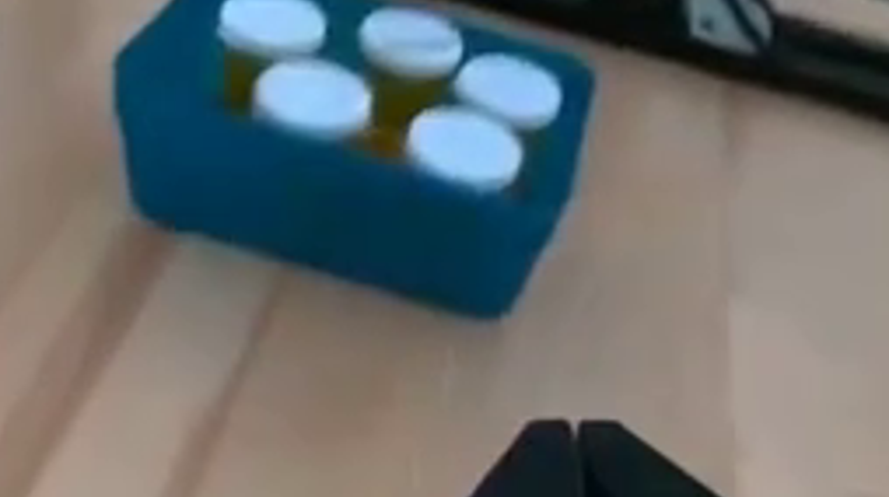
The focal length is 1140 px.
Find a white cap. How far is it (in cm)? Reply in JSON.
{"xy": [467, 152], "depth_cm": 43.7}
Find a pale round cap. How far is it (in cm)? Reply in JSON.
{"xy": [309, 92], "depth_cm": 44.3}
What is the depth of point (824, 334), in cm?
51.1
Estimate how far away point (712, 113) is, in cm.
64.0
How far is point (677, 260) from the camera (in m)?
0.528
